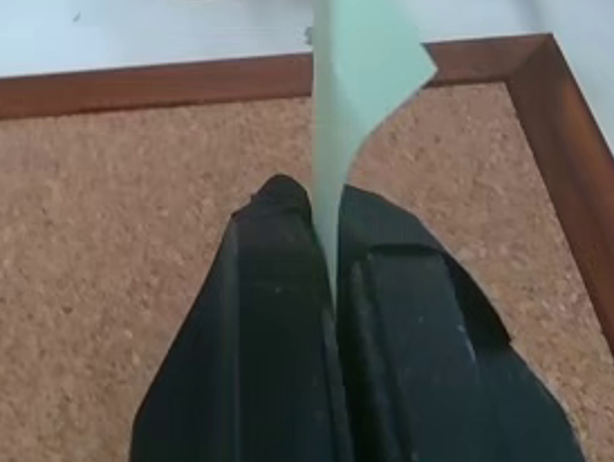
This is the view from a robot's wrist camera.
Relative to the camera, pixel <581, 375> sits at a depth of 7.2 inches.
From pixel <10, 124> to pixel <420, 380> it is 8.1 inches.
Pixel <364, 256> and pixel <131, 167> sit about 6.5 inches from each other.
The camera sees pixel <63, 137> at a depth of 9.5 inches.
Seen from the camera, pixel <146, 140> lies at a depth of 9.4 inches.
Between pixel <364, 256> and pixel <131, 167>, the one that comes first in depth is pixel <364, 256>.
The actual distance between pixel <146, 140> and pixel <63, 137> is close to 0.9 inches.
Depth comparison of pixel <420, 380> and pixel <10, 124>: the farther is pixel <10, 124>.
